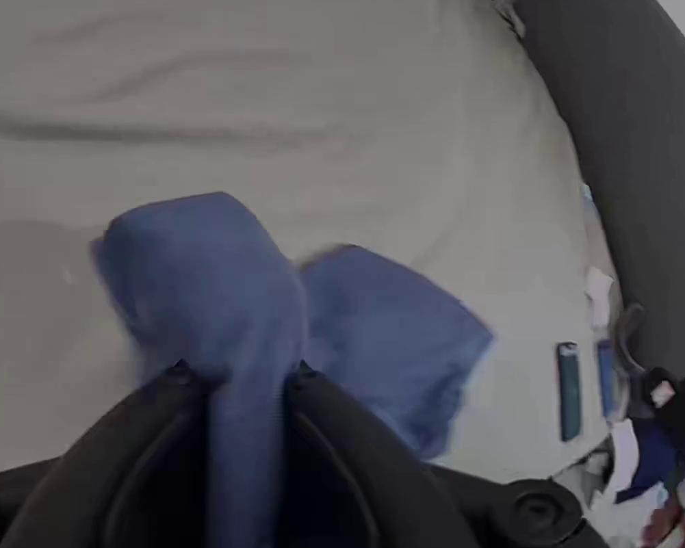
Prompt: Which one is closer to the lens, the spot at pixel <93, 195> or the spot at pixel <417, 16>, in this image?
Response: spot at pixel <93, 195>

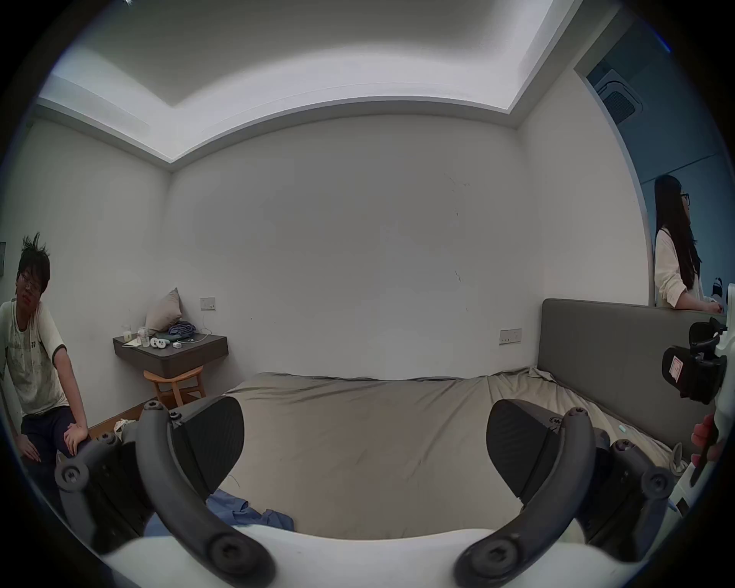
Prompt: Which one is closer to the lens, the spot at pixel <447, 409> or the spot at pixel <345, 215>, in this image?
Response: spot at pixel <447, 409>

